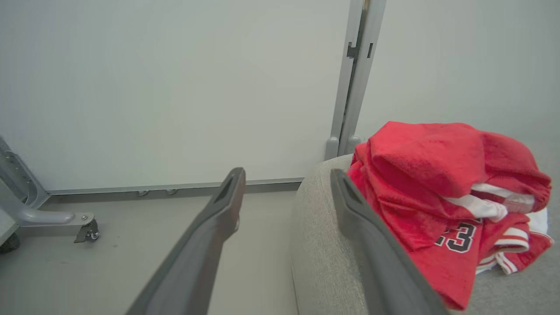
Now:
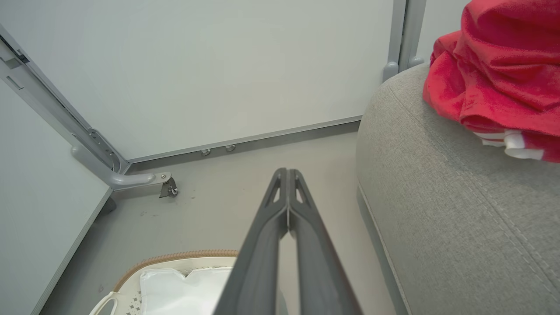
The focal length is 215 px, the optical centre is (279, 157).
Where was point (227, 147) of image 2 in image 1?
[168, 190]
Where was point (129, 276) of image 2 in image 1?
out of view
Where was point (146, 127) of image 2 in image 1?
[77, 159]
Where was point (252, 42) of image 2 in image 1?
[207, 99]
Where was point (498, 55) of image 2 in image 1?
[384, 194]
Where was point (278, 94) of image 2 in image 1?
[228, 148]
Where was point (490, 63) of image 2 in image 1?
[378, 197]
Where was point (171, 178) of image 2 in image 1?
[94, 221]
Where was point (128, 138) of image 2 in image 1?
[53, 168]
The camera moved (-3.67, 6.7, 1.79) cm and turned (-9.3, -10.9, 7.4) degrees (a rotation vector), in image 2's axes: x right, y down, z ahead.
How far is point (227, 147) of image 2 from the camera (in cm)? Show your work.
Match in image 1: (168, 190)
Lens distortion: small
With the camera's turn undone = (168, 190) rotated by (9.3, 10.9, -7.4) degrees = (219, 164)
Parallax in y = 164 - 147 = 17 px
Pixels from centre = 164 - 157 = 7 px
Depth = (focal length · move down - pixels from centre · move ahead) / parallax = (215 · 6.7 - 7 · 1.79) / 17 = (1440.5 - 12.53) / 17 = 1427.97 / 17 = 84.0 cm
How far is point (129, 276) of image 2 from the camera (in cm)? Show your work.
Match in image 1: out of view, so can't triangulate
Depth by eye ≈ 38.7 cm
